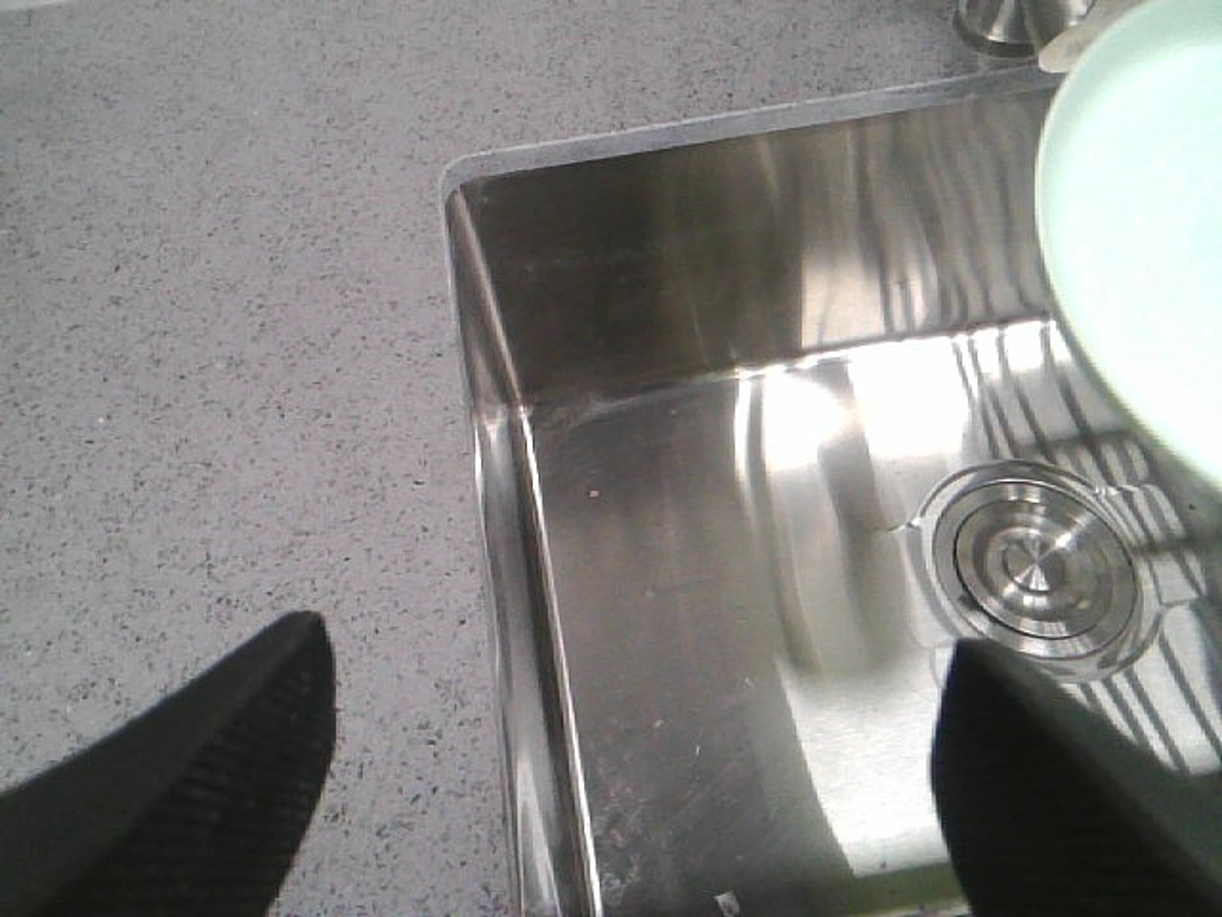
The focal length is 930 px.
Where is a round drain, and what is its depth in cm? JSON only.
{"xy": [1033, 564], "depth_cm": 52.5}
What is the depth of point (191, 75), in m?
0.481
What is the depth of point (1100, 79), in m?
0.298
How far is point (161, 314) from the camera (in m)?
0.398
